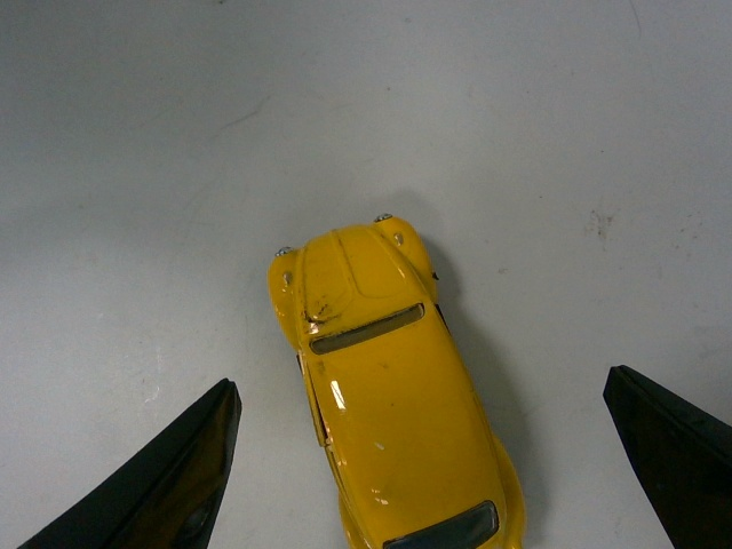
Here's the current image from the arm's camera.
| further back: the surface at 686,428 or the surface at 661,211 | the surface at 661,211 |
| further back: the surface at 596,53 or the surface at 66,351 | the surface at 596,53 |
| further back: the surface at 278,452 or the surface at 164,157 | the surface at 164,157 |
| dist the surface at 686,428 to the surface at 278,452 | 10 centimeters |
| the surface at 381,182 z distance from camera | 16 centimeters |
